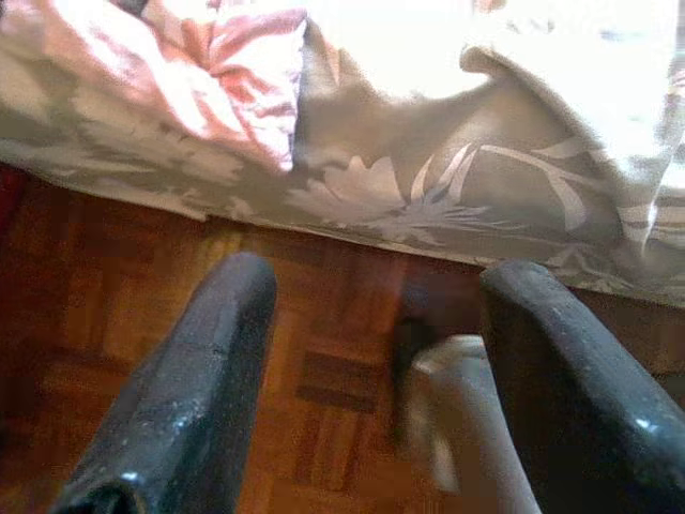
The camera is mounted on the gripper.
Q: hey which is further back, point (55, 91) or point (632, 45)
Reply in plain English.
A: From the camera's viewpoint, the farther of point (55, 91) and point (632, 45) is point (55, 91).
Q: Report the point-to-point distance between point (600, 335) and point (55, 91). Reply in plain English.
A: The real-world distance between point (600, 335) and point (55, 91) is approximately 32.9 cm.
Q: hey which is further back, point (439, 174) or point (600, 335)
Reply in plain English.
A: Of the two, point (439, 174) and point (600, 335), the farther is point (439, 174).
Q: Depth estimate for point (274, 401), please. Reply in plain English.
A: The estimated depth of point (274, 401) from the camera is 71.5 cm.
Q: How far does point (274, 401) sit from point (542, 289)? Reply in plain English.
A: As the crow flies, point (542, 289) to point (274, 401) is 69.2 cm.
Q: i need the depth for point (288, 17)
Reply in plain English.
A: From where the picture was taken, point (288, 17) is about 22.3 cm away.
